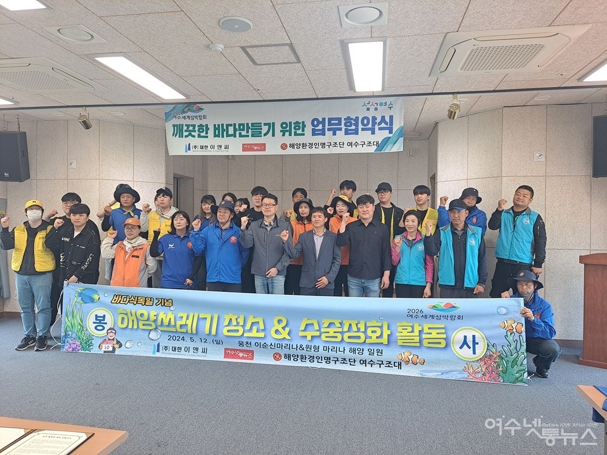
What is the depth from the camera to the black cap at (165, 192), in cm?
512.0
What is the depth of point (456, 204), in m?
4.168
